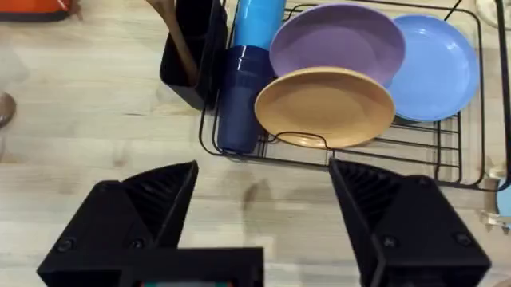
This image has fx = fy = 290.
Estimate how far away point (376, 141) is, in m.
0.47
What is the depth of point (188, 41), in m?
0.40
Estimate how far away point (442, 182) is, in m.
0.42
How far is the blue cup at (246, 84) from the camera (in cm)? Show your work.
Actual size ≈ 15.0 cm
Opposite edges: (236, 152), (253, 46)
Apparent size = sqrt((253 - 236)^2 + (152 - 46)^2) = 107 px
Distance from the camera = focal length * actual size / apparent size = 290 * 15.0 / 107 = 40.7 cm
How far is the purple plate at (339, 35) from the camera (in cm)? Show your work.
Actual size ≈ 16.0 cm
Opposite edges: (276, 36), (404, 46)
Apparent size = sqrt((404 - 276)^2 + (46 - 36)^2) = 128 px
Distance from the camera = focal length * actual size / apparent size = 290 * 16.0 / 128 = 36.2 cm
